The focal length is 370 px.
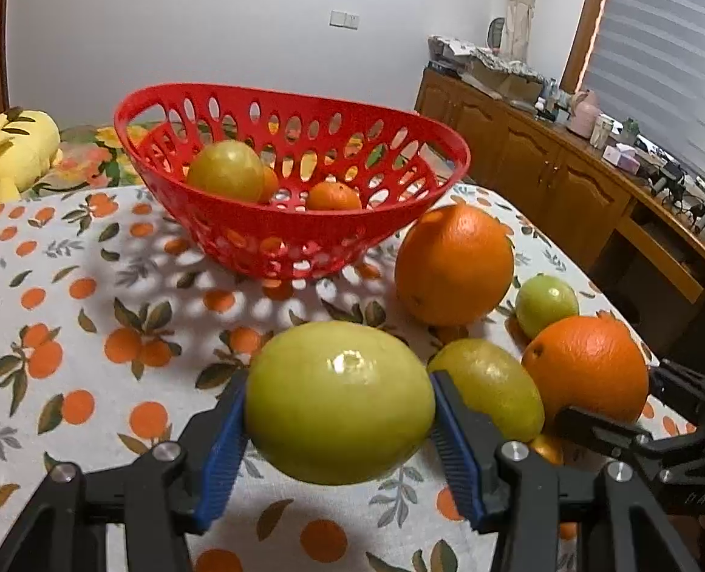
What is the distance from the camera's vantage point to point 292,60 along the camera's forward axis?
182.1 centimetres

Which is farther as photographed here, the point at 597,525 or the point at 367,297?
the point at 367,297

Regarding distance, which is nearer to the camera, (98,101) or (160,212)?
(160,212)

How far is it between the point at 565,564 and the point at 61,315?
338mm

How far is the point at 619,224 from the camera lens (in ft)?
3.716

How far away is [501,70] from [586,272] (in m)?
1.047

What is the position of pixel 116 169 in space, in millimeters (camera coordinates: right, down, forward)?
(-669, -331, 871)

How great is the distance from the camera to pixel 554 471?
0.222 feet

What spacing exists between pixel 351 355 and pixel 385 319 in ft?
0.516

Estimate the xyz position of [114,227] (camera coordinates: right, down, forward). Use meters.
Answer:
(-0.198, -0.049, 0.263)

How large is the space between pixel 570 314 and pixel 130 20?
216.5cm

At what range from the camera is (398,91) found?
2.175 m

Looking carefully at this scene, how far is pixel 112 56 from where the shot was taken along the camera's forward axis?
1379 mm

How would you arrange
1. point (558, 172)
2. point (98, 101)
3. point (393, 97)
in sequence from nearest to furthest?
1. point (558, 172)
2. point (98, 101)
3. point (393, 97)

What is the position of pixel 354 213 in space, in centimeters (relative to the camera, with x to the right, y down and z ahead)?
(0.1, -3.4, 17.1)

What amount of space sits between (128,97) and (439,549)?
332mm

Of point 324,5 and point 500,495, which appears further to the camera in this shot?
point 324,5

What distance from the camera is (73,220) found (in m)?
0.256

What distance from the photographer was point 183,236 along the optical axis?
0.273m

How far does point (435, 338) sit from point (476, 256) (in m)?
0.068

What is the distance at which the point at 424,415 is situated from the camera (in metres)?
0.101

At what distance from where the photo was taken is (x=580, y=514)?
6.3 cm

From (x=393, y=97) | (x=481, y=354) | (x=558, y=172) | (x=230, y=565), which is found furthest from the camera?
(x=393, y=97)
